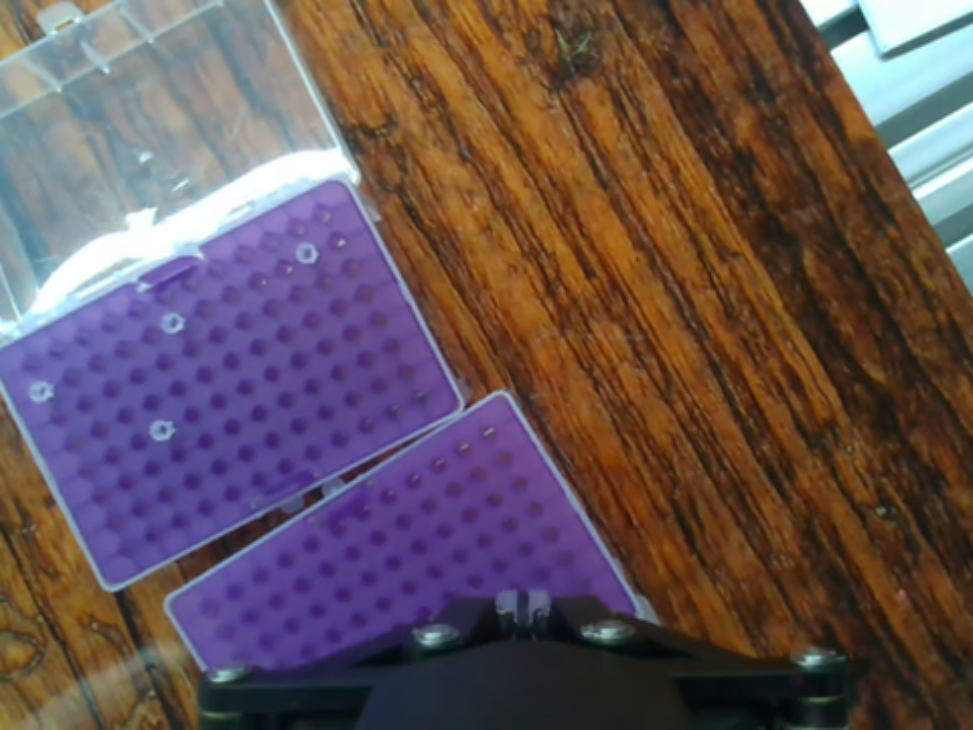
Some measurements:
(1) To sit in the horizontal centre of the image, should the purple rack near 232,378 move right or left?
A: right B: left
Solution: A: right
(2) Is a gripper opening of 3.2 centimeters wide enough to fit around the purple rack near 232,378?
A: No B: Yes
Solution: A: No
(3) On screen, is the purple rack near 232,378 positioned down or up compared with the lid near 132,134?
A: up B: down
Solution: B: down
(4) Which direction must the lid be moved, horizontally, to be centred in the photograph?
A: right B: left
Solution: A: right
